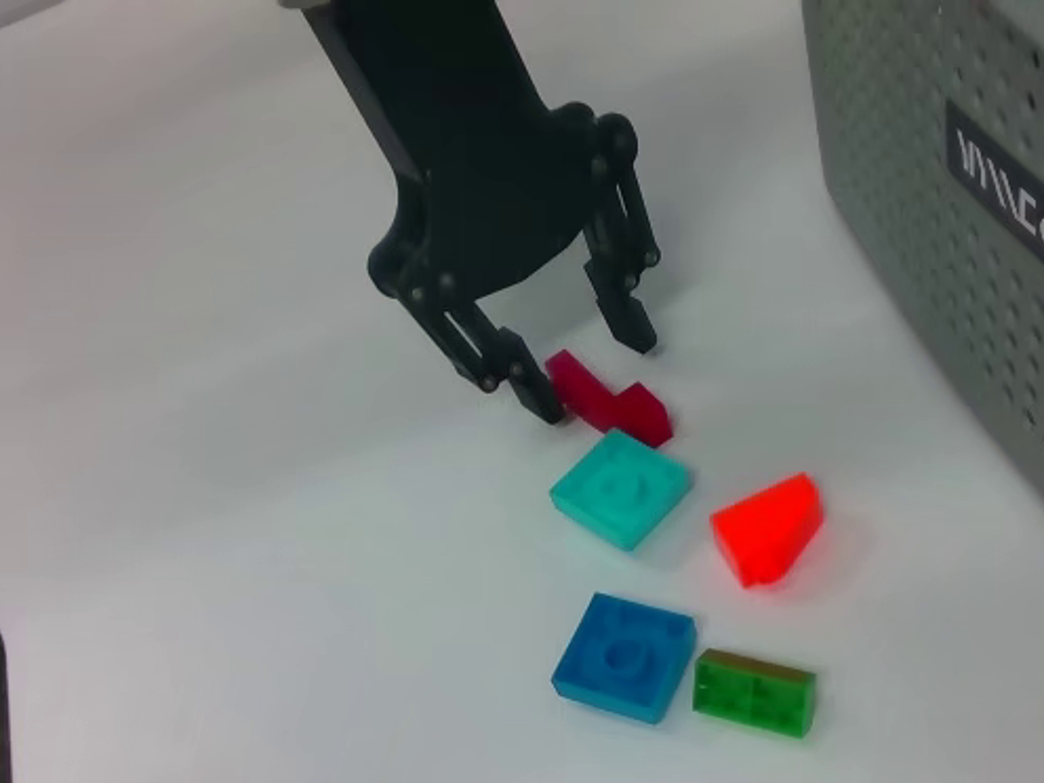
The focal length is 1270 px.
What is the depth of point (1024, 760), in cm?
32.3
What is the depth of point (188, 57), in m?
0.649
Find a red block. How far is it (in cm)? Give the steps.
Position in the image: (765, 531)
Edges: (726, 556), (821, 511)
Size in the image = √((821 − 726)² + (556 − 511)²) = 105 px
Physical size ≈ 3.2 cm
Distance from the camera = focal length × physical size ÷ size in the image = 1270 × 3.2 ÷ 105 = 38.7 cm
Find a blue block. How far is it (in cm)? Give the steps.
Position in the image: (624, 661)
Edges: (571, 640), (683, 674)
Size in the image = √((683 − 571)² + (674 − 640)²) = 117 px
Physical size ≈ 3.4 cm
Distance from the camera = focal length × physical size ÷ size in the image = 1270 × 3.4 ÷ 117 = 36.9 cm
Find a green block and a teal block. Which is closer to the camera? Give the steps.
Green block: at (741, 689), depth ≈ 34.3 cm
Teal block: at (619, 493), depth ≈ 39.5 cm
Comparison: 34.3 < 39.5
Answer: green block
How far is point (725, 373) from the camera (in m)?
0.429
